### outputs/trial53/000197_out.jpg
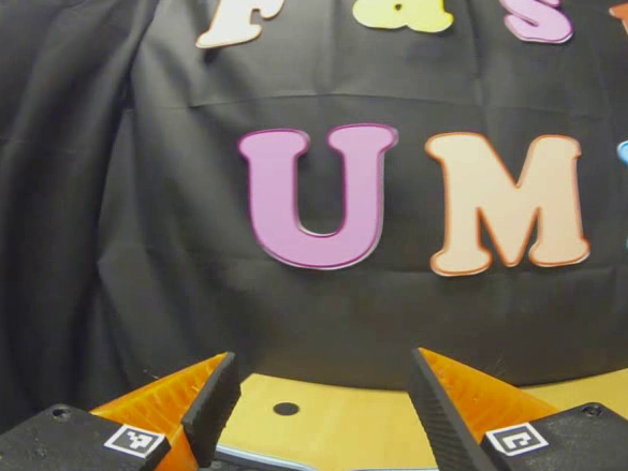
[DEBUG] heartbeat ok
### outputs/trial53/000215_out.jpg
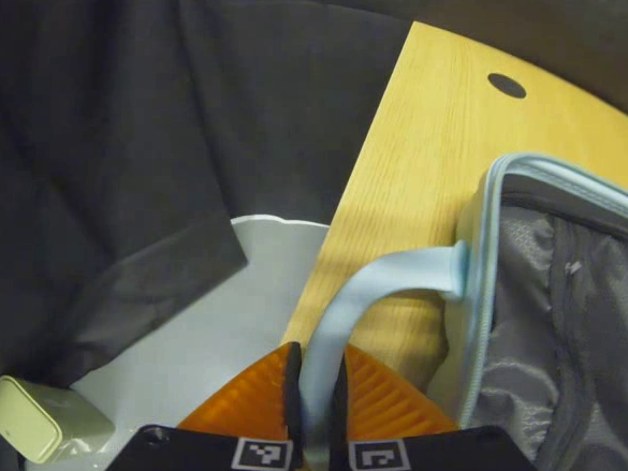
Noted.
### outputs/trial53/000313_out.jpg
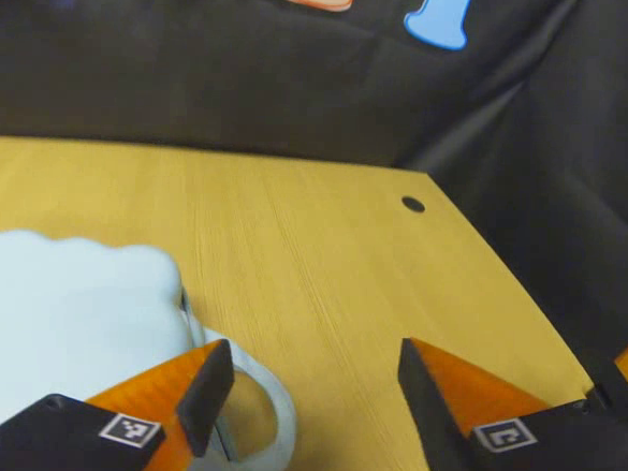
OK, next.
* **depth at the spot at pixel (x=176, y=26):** 39 centimeters
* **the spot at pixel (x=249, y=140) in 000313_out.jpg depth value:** 61 centimeters
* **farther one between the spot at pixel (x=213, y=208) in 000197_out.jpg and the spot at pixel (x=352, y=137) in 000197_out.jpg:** the spot at pixel (x=213, y=208) in 000197_out.jpg
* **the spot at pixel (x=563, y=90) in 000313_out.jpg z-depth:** 64 centimeters
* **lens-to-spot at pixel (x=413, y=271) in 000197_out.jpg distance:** 62 centimeters
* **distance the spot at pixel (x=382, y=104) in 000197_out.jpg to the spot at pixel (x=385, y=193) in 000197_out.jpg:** 20 centimeters
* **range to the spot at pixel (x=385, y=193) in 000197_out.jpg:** 61 centimeters
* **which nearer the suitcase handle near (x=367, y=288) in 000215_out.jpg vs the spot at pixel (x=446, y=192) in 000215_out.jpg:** the suitcase handle near (x=367, y=288) in 000215_out.jpg
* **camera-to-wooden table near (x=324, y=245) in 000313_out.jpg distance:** 50 centimeters
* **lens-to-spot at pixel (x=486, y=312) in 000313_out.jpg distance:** 49 centimeters
